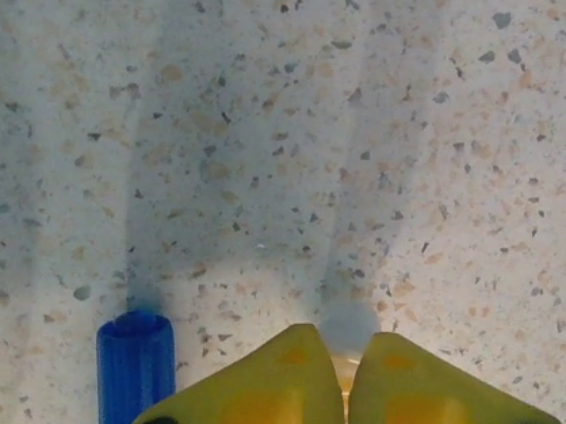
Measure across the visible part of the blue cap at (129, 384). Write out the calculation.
Actual span ≈ 1.5 cm
Edge pixels: (98, 385), (175, 383)
Span in pixels = √((175 − 98)² + (385 − 383)²) = 77 px
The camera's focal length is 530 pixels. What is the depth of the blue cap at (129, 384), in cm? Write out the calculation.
Depth = focal length × actual span ÷ span in pixels = 530 × 1.5 ÷ 77 = 10.3 cm
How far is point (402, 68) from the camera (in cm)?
11.7
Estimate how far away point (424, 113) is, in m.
0.119
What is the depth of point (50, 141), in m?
0.107
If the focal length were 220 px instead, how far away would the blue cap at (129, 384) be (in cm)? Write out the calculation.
Depth = focal length × actual span ÷ span in pixels = 220 × 1.5 ÷ 77 = 4.3 cm
